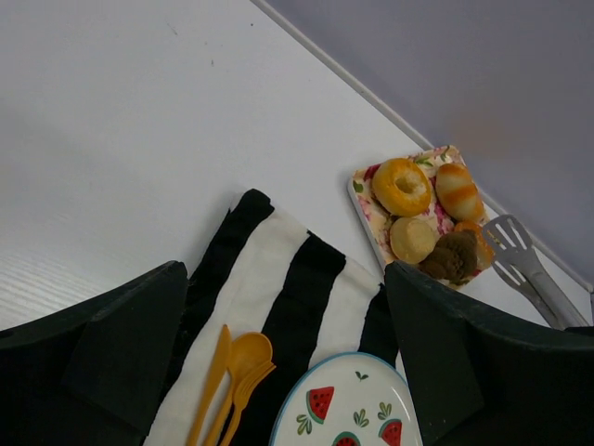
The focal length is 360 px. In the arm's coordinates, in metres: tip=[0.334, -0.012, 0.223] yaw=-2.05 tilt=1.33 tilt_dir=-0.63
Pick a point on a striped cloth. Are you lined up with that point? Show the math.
Striped cloth: at (266, 278)
Spot straight below the gripper: (165, 326)
Gap right in the image ~ 0.094 m
Gap up in the image ~ 0.055 m
Image right, in the arm's axes = (cos(yaw), sin(yaw)) = (cos(-2.05), sin(-2.05)) = (-0.461, -0.887)
Image up, in the arm's axes = (-sin(yaw), cos(yaw)) = (0.887, -0.461)
Move = gap right * image right + gap up * image up = 0.094 * (-0.461, -0.887) + 0.055 * (0.887, -0.461) = (0.005, -0.109) m
Goal = tip + move = (0.334, -0.012) + (0.005, -0.109) = (0.339, -0.121) m
Length of the move = sqrt(0.005**2 + (-0.109)**2) = 0.109 m
Lined up (within 0.02 m)? 0.109 >= 0.02, so no
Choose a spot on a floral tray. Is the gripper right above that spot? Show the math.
Floral tray: at (376, 218)
Spot straight below the gripper: (165, 326)
Gap right in the image ~ 0.255 m
Gap up in the image ~ 0.158 m
Image right, in the arm's axes = (cos(yaw), sin(yaw)) = (cos(-2.05), sin(-2.05)) = (-0.461, -0.887)
Image up, in the arm's axes = (-sin(yaw), cos(yaw)) = (0.887, -0.461)
Move = gap right * image right + gap up * image up = 0.255 * (-0.461, -0.887) + 0.158 * (0.887, -0.461) = (0.023, -0.299) m
Goal = tip + move = (0.334, -0.012) + (0.023, -0.299) = (0.357, -0.311) m
Length of the move = sqrt(0.023**2 + (-0.299)**2) = 0.300 m
Lined up (within 0.02 m)? 0.300 >= 0.02, so no
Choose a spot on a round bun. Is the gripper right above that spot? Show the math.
Round bun: at (401, 186)
Spot straight below the gripper: (165, 326)
Gap right in the image ~ 0.290 m
Gap up in the image ~ 0.210 m
Image right, in the arm's axes = (cos(yaw), sin(yaw)) = (cos(-2.05), sin(-2.05)) = (-0.461, -0.887)
Image up, in the arm's axes = (-sin(yaw), cos(yaw)) = (0.887, -0.461)
Move = gap right * image right + gap up * image up = 0.290 * (-0.461, -0.887) + 0.210 * (0.887, -0.461) = (0.053, -0.354) m
Goal = tip + move = (0.334, -0.012) + (0.053, -0.354) = (0.387, -0.366) m
Length of the move = sqrt(0.053**2 + (-0.354)**2) = 0.358 m
Lined up (within 0.02 m)? 0.358 >= 0.02, so no
